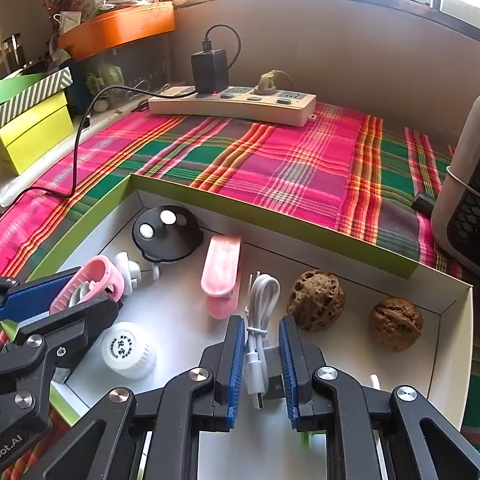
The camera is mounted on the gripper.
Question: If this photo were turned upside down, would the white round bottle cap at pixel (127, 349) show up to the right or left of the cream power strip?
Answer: Right.

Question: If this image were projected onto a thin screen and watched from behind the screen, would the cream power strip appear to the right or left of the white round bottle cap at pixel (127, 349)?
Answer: Left.

